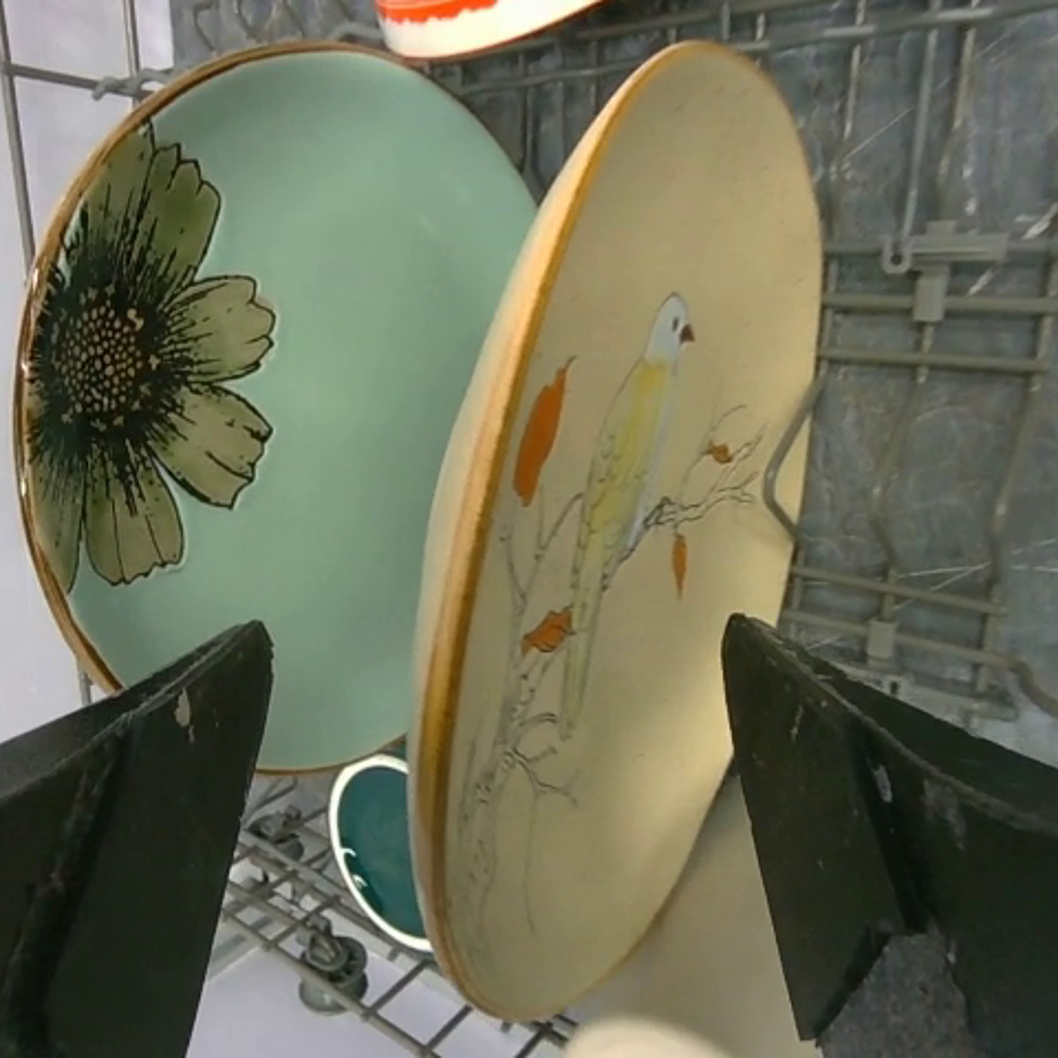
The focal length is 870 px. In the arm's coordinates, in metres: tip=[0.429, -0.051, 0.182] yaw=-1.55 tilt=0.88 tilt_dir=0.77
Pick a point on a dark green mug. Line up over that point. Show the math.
Dark green mug: at (380, 849)
Where the gripper would land: (500, 637)
Error right in the picture ≈ -0.107 m
Error up in the picture ≈ -0.127 m
Picture right, in the arm's axes = (cos(yaw), sin(yaw)) = (cos(-1.55), sin(-1.55)) = (0.021, -1.000)
Picture up, in the arm's axes = (-sin(yaw), cos(yaw)) = (1.000, 0.021)
Move = error right × picture right + error up × picture up = -0.107 × (0.021, -1.000) + (-0.127) × (1.000, 0.021) = (-0.129, 0.104) m
Goal = tip + move = (0.429, -0.051) + (-0.129, 0.104) = (0.300, 0.053) m
Distance to move = √((-0.129)² + 0.104²) = 0.166 m
Already lined up (within 0.02 m)? 0.166 ≥ 0.02, so no
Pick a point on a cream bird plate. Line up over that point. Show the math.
Cream bird plate: at (627, 508)
Where the gripper would land: (500, 637)
Error right in the picture ≈ -0.016 m (measured parallel to the ground, though from here the point appears right of the landing spot)
Error up in the picture ≈ 0.007 m
Picture right, in the arm's axes = (cos(yaw), sin(yaw)) = (cos(-1.55), sin(-1.55)) = (0.021, -1.000)
Picture up, in the arm's axes = (-sin(yaw), cos(yaw)) = (1.000, 0.021)
Move = error right × picture right + error up × picture up = -0.016 × (0.021, -1.000) + 0.007 × (1.000, 0.021) = (0.007, 0.016) m
Goal = tip + move = (0.429, -0.051) + (0.007, 0.016) = (0.436, -0.035) m
Distance to move = √(0.007² + 0.016²) = 0.017 m
Already lined up (within 0.02 m)? 0.017 < 0.02, so yes
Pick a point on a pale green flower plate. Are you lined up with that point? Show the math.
Pale green flower plate: at (296, 331)
Where the gripper would land: (500, 637)
Error right in the picture ≈ -0.109 m
Error up in the picture ≈ 0.047 m
Picture right, in the arm's axes = (cos(yaw), sin(yaw)) = (cos(-1.55), sin(-1.55)) = (0.021, -1.000)
Picture up, in the arm's axes = (-sin(yaw), cos(yaw)) = (1.000, 0.021)
Move = error right × picture right + error up × picture up = -0.109 × (0.021, -1.000) + 0.047 × (1.000, 0.021) = (0.045, 0.110) m
Goal = tip + move = (0.429, -0.051) + (0.045, 0.110) = (0.474, 0.059) m
Distance to move = √(0.045² + 0.110²) = 0.119 m
Lined up (within 0.02 m)? 0.119 ≥ 0.02, so no
